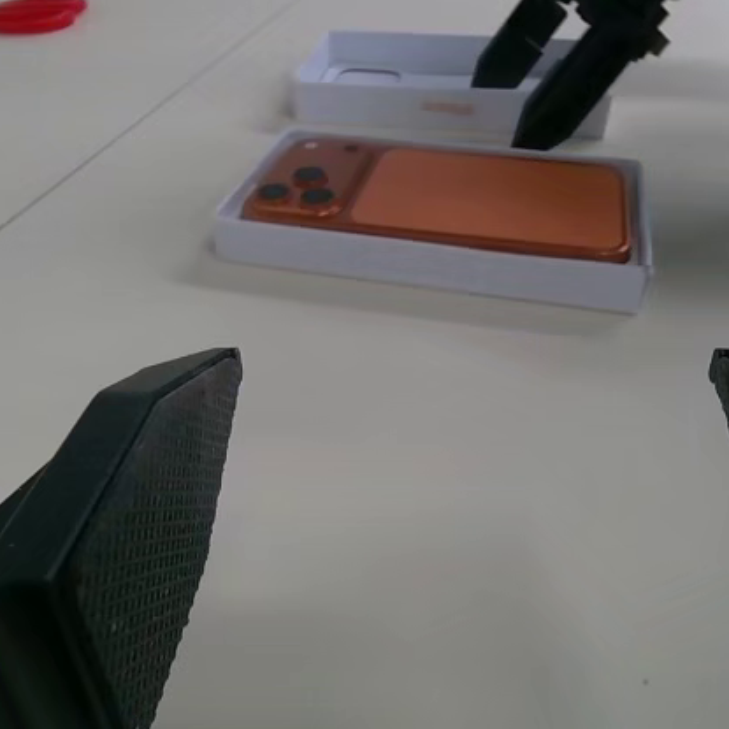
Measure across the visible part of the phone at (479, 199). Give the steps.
Physical size ≈ 15.3 cm
Opposite edges: (262, 176), (629, 215)
Size in the image = √((629 − 262)² + (215 − 176)²) = 369 px
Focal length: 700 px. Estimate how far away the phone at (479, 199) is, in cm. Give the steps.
Depth = focal length × physical size ÷ size in the image = 700 × 15.3 ÷ 369 = 29.0 cm
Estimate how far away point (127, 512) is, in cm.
6.5
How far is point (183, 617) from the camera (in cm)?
7.9
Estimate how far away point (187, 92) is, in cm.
42.2
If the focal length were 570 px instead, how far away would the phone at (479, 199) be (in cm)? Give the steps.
Depth = focal length × physical size ÷ size in the image = 570 × 15.3 ÷ 369 = 23.6 cm
